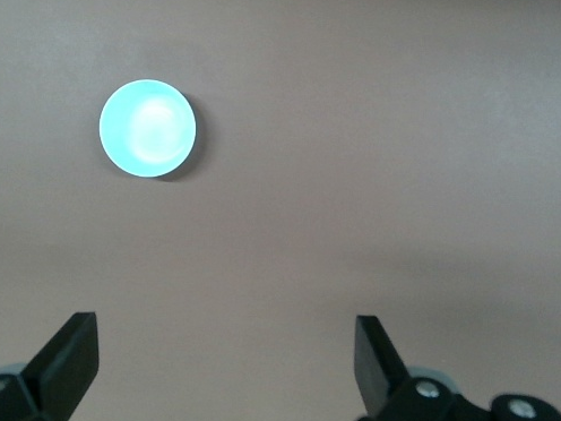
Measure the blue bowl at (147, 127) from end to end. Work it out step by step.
Physical size ≈ 12.2 cm
Edges: (147, 79), (147, 177)
Size in pixels = 177 - 79 = 98 px
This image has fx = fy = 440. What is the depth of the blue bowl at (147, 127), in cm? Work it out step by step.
Distance from the camera = focal length * physical size / size in pixels = 440 * 12.2 / 98 = 54.8 cm
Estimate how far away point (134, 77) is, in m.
0.576
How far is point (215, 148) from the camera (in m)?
0.577
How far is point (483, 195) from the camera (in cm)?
57.1
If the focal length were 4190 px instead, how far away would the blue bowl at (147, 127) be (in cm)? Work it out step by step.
Distance from the camera = focal length * physical size / size in pixels = 4190 * 12.2 / 98 = 521.6 cm
